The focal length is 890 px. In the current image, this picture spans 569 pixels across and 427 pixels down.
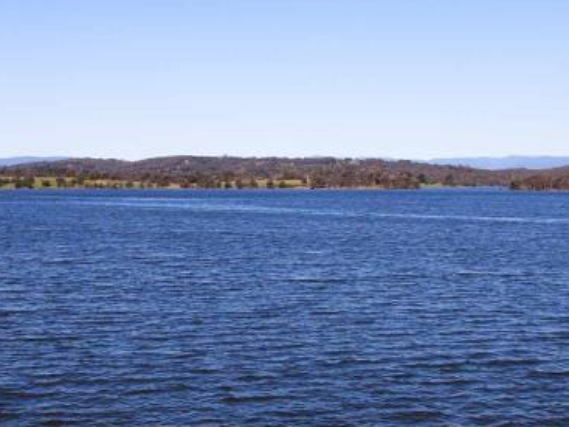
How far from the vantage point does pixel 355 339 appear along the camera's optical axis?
4107 cm

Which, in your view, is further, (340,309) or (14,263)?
(14,263)

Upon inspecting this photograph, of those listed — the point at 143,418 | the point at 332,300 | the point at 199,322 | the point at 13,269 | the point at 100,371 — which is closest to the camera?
the point at 143,418

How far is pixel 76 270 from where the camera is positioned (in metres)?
66.6

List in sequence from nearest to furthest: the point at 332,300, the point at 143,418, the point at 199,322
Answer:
the point at 143,418 < the point at 199,322 < the point at 332,300

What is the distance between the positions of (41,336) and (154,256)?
38.7 m

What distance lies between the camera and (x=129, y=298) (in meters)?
52.2

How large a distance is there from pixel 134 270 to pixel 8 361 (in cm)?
3231

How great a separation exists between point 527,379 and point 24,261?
49.6 meters

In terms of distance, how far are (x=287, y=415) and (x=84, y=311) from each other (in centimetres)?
2220

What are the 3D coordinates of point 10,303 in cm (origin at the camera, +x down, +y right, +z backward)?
(513, -1561, -4956)

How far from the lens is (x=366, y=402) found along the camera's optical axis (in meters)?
29.9

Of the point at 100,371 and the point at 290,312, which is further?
the point at 290,312

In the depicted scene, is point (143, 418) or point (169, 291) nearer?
point (143, 418)

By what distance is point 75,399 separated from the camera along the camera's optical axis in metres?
29.2

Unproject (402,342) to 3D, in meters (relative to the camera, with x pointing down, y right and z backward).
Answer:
(5.80, 5.27, -40.57)

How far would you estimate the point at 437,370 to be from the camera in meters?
35.0

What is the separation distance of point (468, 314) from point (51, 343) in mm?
22573

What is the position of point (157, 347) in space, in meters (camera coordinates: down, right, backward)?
(5.78, -5.51, -38.14)

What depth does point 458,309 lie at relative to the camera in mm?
50139

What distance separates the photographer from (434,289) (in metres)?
58.2

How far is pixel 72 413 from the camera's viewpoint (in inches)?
1087

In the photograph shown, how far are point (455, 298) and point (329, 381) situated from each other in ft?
77.2
